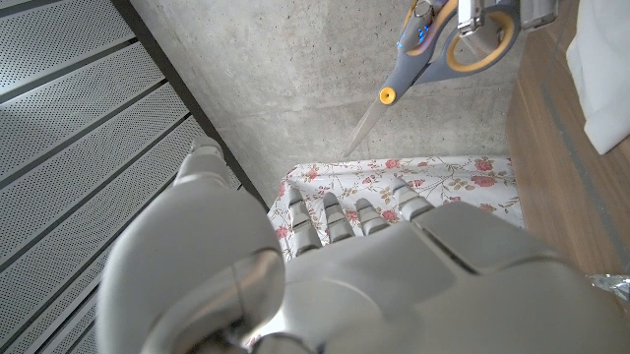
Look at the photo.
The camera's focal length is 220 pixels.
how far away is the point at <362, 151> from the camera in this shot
around 1.129 meters

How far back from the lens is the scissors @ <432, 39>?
around 0.179 meters

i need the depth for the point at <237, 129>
around 1.410 meters

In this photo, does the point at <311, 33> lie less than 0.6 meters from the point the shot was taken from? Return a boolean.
false

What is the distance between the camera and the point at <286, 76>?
around 1.015 meters

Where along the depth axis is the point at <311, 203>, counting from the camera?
around 0.954 meters

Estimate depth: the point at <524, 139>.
around 0.598 meters

